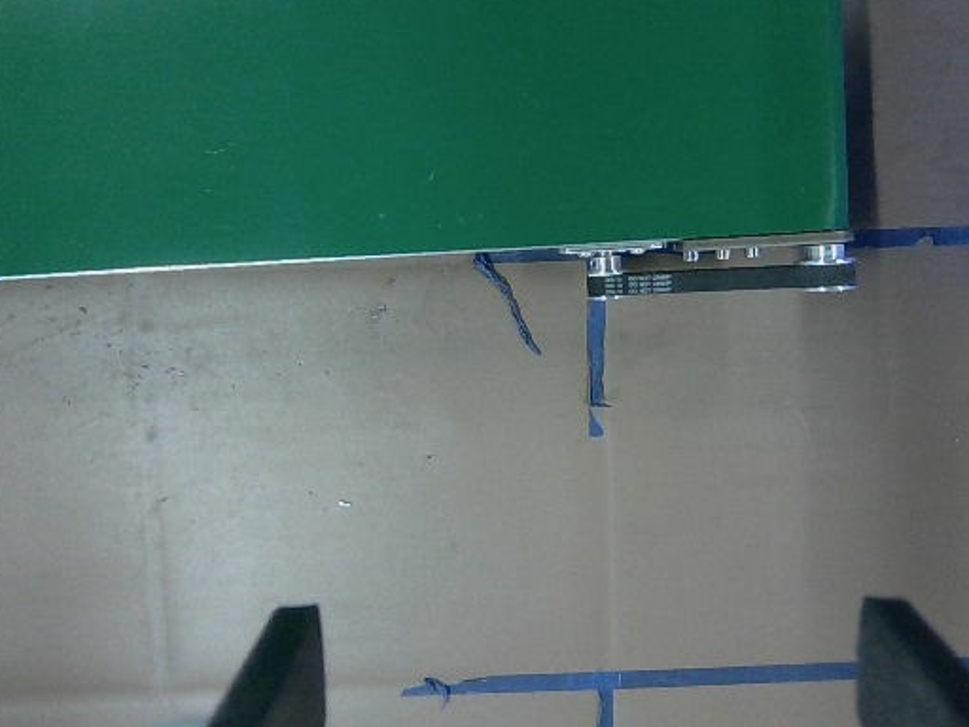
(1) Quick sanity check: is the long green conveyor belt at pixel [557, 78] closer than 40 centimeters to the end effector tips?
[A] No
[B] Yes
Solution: B
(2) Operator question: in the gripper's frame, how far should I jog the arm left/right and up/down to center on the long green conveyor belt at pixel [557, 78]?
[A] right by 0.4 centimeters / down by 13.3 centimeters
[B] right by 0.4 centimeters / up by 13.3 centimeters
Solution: B
